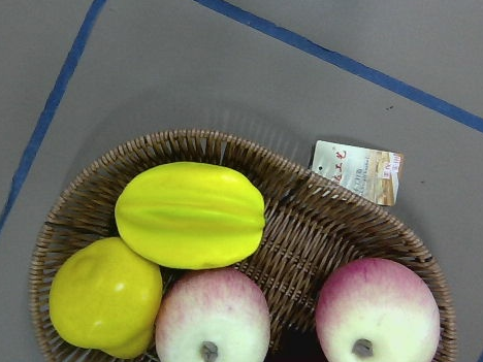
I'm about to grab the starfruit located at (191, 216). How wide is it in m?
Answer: 0.072 m
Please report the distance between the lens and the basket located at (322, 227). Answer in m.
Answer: 0.372 m
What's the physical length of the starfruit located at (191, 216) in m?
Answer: 0.102 m
